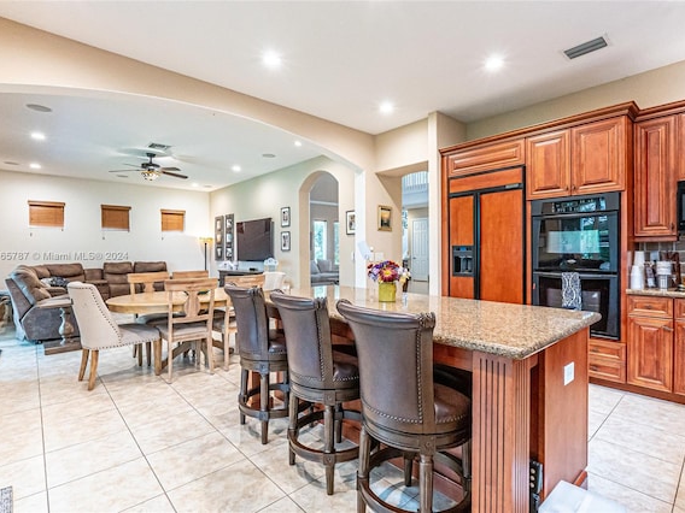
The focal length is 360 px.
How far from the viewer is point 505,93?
146 inches

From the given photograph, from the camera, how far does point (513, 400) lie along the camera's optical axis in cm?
129

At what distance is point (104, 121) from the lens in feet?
15.8

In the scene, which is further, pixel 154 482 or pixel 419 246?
pixel 419 246

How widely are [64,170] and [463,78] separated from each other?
790 centimetres

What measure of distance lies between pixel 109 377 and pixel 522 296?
4.21 metres

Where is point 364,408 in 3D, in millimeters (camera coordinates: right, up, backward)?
(101, -667, -1581)

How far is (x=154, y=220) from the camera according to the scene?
30.4ft

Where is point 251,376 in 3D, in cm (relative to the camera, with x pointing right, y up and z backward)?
(-76, -101, -308)

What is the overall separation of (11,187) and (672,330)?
10.7 meters

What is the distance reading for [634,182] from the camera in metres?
3.04

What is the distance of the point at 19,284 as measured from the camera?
4.85m

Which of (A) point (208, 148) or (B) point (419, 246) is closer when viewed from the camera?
(A) point (208, 148)

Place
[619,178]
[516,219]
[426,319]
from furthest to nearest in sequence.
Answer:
1. [516,219]
2. [619,178]
3. [426,319]

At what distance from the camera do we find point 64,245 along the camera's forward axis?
26.8ft

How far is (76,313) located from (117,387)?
778 millimetres

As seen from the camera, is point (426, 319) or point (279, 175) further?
point (279, 175)

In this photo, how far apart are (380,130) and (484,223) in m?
2.04

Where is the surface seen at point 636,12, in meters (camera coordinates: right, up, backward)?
(2.02, 1.68, -2.39)

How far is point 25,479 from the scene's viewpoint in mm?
2079

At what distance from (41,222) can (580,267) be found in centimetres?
976

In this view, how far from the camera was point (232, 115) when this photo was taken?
379 cm

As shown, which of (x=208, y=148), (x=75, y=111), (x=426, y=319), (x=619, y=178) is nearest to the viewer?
(x=426, y=319)
